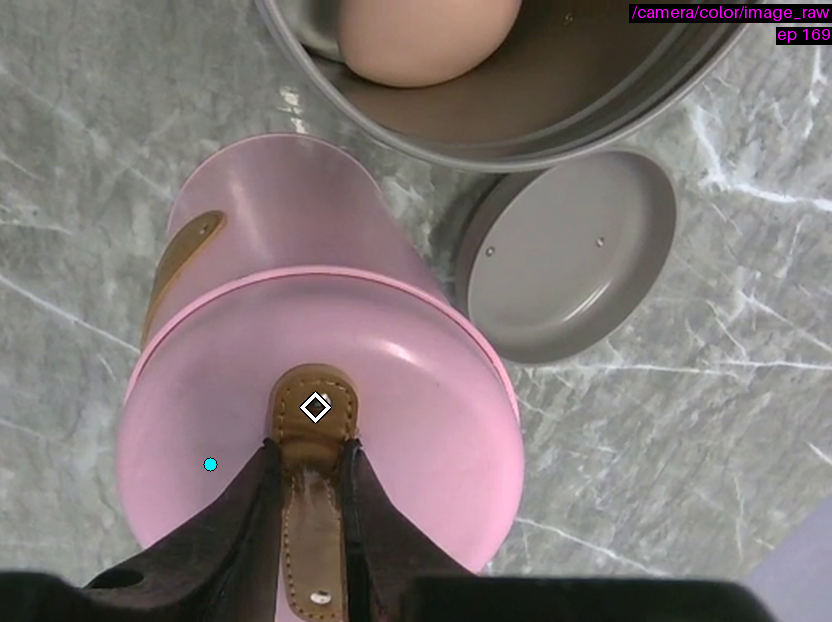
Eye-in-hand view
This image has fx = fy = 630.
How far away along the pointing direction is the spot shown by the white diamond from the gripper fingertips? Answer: Around 0.5 cm.
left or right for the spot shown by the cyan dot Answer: Left.
